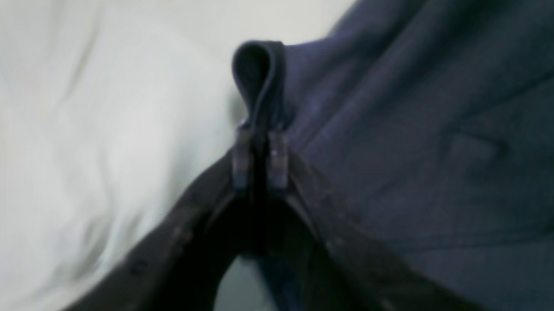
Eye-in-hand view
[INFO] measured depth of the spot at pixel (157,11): 193 millimeters.
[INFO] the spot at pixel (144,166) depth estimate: 181 millimeters.
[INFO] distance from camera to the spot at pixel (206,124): 182 millimeters.
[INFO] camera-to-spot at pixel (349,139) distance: 161 millimeters.
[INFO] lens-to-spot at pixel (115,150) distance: 183 millimeters.
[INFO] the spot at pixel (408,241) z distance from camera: 160 millimeters.
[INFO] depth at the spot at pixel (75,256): 176 millimeters.
